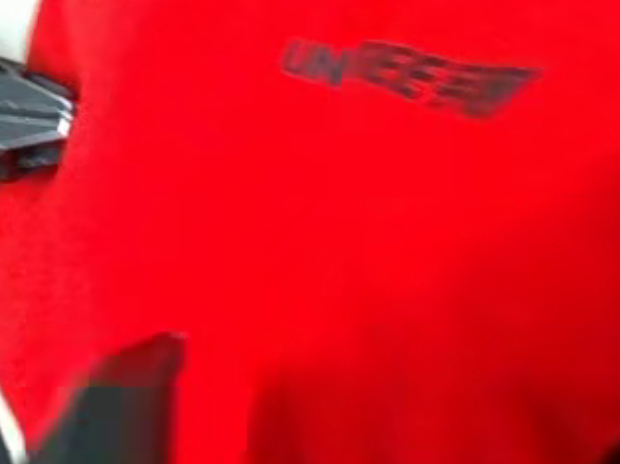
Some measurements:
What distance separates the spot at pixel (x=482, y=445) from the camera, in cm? 7.0
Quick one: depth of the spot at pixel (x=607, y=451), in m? 0.067
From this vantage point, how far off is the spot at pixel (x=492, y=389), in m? 0.071
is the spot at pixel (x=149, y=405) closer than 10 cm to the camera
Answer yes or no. yes
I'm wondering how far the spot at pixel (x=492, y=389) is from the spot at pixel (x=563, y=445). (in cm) 0.8
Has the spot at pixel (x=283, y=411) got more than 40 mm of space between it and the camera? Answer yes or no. yes
